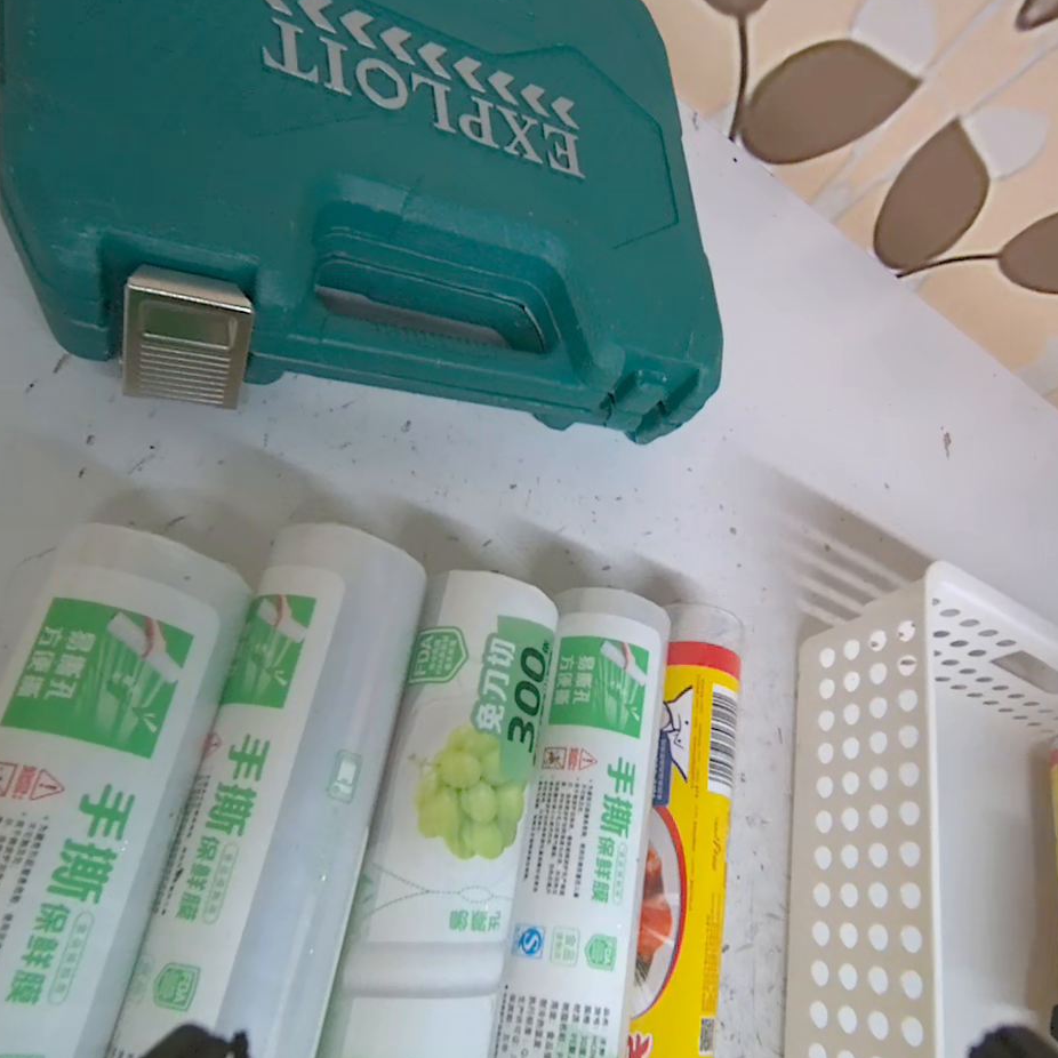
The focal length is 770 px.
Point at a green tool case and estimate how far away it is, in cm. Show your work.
Location: (360, 141)
Endpoints: (1, 194), (690, 194)
Span in pixels = 690 - 1 = 689 px
True span: about 24.2 cm
Distance = focal length * true span / span in pixels = 770 * 24.2 / 689 = 27.0 cm
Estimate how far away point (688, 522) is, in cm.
36.9
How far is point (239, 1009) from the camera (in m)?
0.185
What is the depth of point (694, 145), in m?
0.451
